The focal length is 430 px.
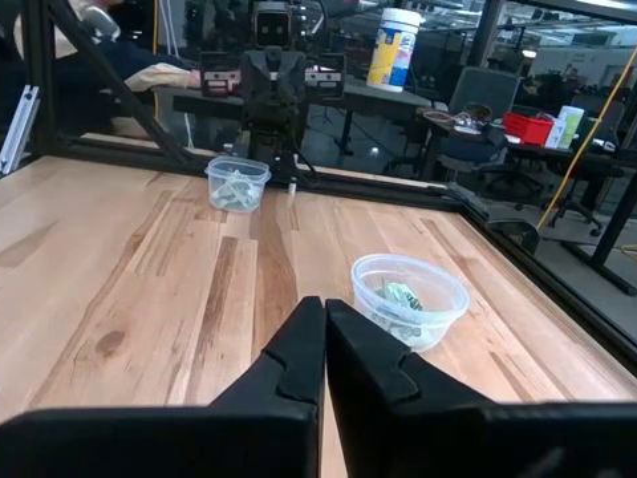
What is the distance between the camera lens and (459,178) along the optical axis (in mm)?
3459

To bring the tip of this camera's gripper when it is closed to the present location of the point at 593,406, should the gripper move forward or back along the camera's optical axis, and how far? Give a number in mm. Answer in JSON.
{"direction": "back", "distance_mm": 72}

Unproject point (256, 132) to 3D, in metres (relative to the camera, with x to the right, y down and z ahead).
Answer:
(-0.104, -0.178, 0.709)

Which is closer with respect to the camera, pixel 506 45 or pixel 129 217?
pixel 129 217

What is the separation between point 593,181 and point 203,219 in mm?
3689

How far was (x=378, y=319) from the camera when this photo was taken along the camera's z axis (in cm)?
37.8

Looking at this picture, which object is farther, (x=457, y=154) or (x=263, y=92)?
(x=457, y=154)

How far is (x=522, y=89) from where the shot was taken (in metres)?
3.471

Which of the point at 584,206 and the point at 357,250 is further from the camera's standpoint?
the point at 584,206

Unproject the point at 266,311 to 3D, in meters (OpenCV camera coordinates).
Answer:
(-0.051, 0.069, 0.410)

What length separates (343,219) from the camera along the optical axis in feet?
2.212

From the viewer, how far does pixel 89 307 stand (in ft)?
1.180

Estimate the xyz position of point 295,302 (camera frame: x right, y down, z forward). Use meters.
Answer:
(-0.024, 0.064, 0.435)

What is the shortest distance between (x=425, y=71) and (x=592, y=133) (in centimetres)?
136.6

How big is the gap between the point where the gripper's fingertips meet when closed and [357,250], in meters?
0.473

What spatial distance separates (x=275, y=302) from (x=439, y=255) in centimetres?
28.6

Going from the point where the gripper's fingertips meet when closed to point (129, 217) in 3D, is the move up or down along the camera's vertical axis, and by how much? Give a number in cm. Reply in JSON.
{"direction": "up", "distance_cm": 4.7}

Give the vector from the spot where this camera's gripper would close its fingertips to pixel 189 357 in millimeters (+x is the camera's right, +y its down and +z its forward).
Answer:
(-105, 75, 222)

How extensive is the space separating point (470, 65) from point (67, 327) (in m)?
3.540

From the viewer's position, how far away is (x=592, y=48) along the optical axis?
11.447ft

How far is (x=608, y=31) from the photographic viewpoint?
3.452 meters

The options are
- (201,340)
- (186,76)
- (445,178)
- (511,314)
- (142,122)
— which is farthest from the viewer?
(445,178)

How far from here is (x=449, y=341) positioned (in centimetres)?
42.8

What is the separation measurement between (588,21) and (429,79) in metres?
1.292

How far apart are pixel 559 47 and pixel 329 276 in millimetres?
3889

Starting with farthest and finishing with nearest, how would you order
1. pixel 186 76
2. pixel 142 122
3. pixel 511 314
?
pixel 186 76
pixel 142 122
pixel 511 314

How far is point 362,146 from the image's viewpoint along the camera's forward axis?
3.471 meters
